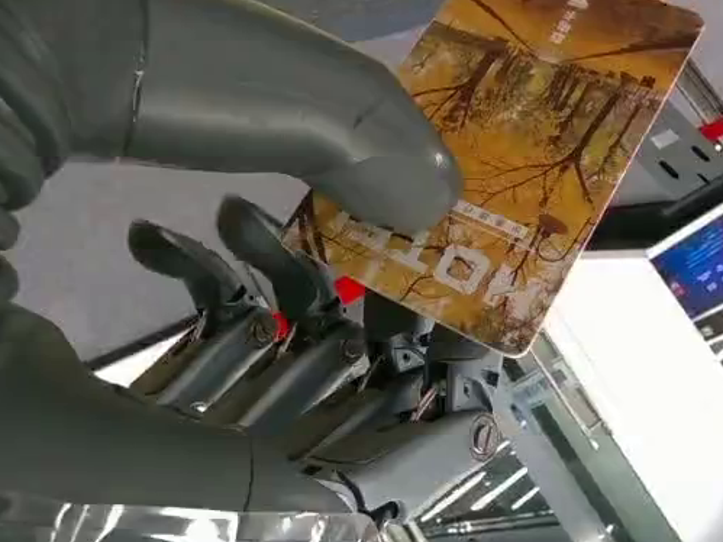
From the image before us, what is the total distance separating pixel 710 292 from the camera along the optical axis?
4.58m

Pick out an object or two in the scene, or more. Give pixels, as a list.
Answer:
- card (513,151)

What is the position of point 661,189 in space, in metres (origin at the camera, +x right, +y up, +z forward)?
(0.578, 0.160, 1.152)

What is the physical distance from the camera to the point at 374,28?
195.1 centimetres

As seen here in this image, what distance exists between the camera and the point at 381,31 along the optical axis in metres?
1.99

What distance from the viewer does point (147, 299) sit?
2.74 m

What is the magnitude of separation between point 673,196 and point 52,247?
6.066 ft

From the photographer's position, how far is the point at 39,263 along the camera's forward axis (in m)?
2.17

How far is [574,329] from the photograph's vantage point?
10.295ft

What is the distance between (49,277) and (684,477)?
109.05 inches

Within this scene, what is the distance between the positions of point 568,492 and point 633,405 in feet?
1.96

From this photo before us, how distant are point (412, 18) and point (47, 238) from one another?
4.345 ft

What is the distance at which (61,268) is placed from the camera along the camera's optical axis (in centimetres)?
225.1

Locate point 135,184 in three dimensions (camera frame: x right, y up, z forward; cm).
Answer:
(-70.1, 26.8, 209.6)

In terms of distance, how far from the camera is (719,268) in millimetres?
4615
